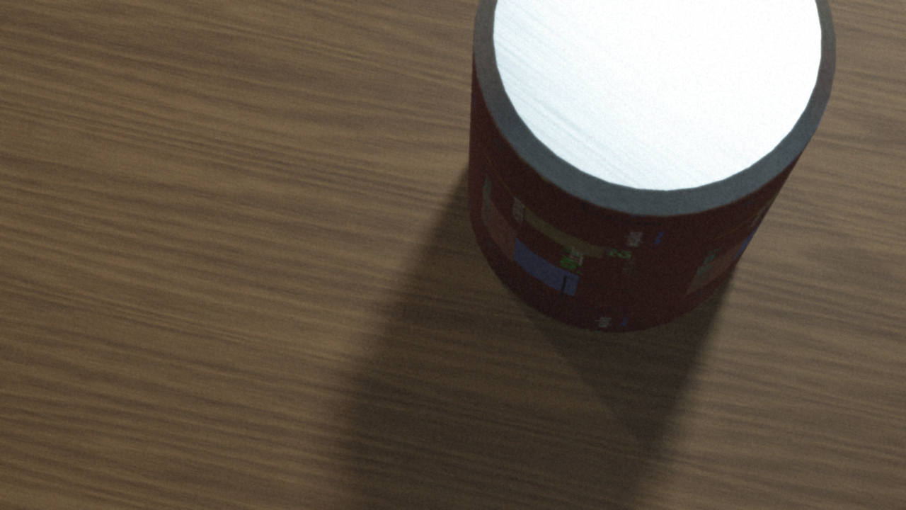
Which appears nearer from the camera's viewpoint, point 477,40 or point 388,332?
point 477,40

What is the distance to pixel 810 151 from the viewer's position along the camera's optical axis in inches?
18.39

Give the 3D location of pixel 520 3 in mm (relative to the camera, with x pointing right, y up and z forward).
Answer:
(14, 51, 359)

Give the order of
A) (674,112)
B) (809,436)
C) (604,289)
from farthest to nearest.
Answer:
(809,436)
(604,289)
(674,112)

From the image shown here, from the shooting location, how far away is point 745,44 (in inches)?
14.05

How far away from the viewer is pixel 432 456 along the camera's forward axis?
17.51 inches

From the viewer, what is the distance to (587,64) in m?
0.36

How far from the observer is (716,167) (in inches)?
13.77

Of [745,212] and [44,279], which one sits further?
[44,279]

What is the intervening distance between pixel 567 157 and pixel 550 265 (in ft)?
0.20

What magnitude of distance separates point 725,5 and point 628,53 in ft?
0.07

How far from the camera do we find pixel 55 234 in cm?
46.0

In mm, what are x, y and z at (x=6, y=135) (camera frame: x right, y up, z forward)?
(-118, 31, 468)

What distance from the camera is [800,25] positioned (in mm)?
358

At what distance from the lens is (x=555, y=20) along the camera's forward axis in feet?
1.18

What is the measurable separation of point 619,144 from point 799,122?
0.04m

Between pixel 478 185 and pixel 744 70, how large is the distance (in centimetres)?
8.2
